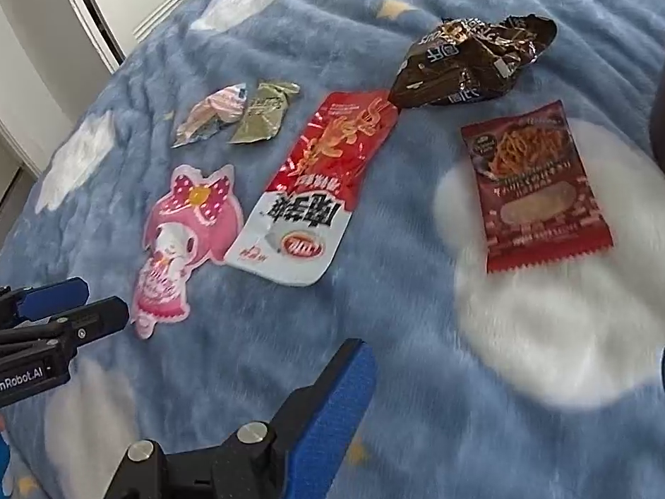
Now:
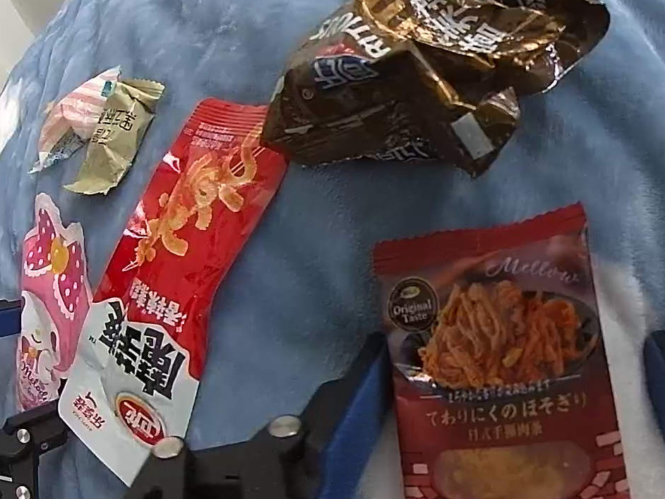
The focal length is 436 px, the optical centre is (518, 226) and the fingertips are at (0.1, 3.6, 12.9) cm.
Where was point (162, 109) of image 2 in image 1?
[297, 99]
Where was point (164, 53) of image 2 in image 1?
[288, 72]
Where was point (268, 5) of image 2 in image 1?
[365, 42]
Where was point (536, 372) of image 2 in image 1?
[545, 159]
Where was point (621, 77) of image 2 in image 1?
[568, 56]
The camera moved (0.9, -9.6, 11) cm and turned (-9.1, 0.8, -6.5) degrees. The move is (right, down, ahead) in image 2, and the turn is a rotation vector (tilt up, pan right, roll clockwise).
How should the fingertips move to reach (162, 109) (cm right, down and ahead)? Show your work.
In image 1: (297, 99)
Lens distortion: too large to triangulate
Depth by eye ≈ 13.4 cm
Right of the camera ≈ -15.2 cm
Down from the camera ≈ -5.0 cm
Offset = (right, down, depth) − fingertips = (-15.2, -5.0, 13.4) − (0.1, 3.6, 12.9) = (-15.3, -8.6, 0.5) cm
Between the fingers? no
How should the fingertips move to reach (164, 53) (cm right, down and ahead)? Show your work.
In image 1: (288, 72)
Lens distortion: too large to triangulate
Depth by eye ≈ 14.8 cm
Right of the camera ≈ -17.4 cm
Down from the camera ≈ -8.5 cm
Offset = (right, down, depth) − fingertips = (-17.4, -8.5, 14.8) − (0.1, 3.6, 12.9) = (-17.5, -12.1, 1.9) cm
Between the fingers? no
